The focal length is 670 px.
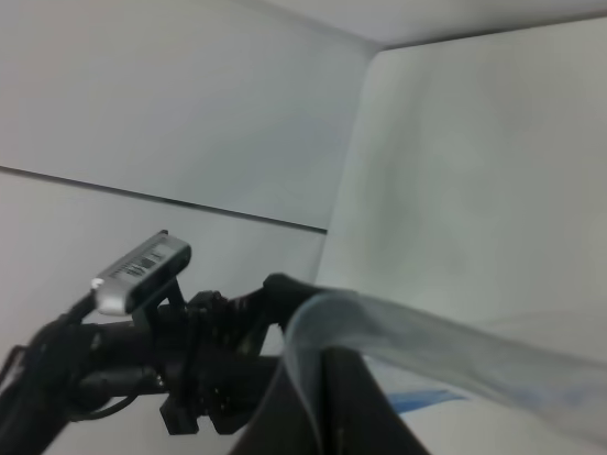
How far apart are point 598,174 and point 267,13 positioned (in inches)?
18.23

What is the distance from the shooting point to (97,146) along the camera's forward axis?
79.2cm

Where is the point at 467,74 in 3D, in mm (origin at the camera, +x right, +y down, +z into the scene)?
(171, -160, 701)

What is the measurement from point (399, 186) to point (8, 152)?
0.45 meters

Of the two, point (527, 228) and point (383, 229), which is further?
point (383, 229)

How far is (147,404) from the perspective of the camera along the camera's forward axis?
3.053 feet

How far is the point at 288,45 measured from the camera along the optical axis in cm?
84.8

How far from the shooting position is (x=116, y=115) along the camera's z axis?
2.589 feet

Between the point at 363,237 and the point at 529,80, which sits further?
the point at 363,237

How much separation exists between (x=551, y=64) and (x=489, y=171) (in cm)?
11.1

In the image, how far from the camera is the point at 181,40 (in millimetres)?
788

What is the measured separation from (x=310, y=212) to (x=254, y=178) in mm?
102

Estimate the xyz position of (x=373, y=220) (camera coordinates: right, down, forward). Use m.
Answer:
(0.088, -0.009, 0.842)

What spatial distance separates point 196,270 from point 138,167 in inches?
6.53

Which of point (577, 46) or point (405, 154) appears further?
point (405, 154)

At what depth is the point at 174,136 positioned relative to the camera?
82.7 centimetres

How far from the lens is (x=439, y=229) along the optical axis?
706 millimetres

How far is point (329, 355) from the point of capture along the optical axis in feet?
0.37

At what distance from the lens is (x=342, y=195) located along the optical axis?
936 millimetres

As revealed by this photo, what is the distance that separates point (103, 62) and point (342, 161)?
34.6 cm

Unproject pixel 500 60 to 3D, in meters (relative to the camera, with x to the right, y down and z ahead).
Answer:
(0.192, -0.162, 0.654)
